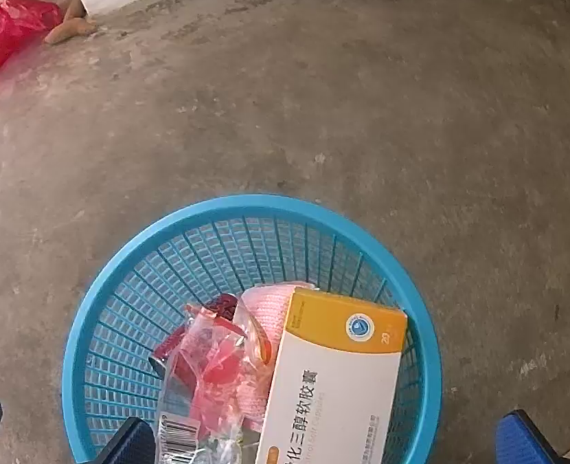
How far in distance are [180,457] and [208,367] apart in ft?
0.21

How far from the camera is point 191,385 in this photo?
0.878 feet

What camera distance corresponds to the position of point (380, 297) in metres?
0.29

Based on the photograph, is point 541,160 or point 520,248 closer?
point 520,248

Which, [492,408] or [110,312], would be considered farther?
[492,408]

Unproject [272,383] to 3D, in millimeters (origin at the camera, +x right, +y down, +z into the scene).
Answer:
(-8, 86, 230)

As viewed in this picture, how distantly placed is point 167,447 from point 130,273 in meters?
0.13

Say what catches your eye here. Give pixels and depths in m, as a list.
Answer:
- yellow-and-white medicine box (330, 402): 0.224 m
- round blue plastic basket (120, 289): 0.305 m

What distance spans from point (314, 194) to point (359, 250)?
291 millimetres

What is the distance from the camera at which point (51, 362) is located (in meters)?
0.50

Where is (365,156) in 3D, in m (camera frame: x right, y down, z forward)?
(0.113, -0.110, 0.591)

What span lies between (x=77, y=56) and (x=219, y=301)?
0.78 meters

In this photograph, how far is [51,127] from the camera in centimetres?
71.4

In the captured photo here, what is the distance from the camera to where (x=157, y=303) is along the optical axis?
1.135 ft

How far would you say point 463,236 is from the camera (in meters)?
0.52

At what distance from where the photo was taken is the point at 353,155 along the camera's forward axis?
0.59 meters

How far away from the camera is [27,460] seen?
0.44 meters

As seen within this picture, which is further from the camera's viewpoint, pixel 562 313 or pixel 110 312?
pixel 562 313
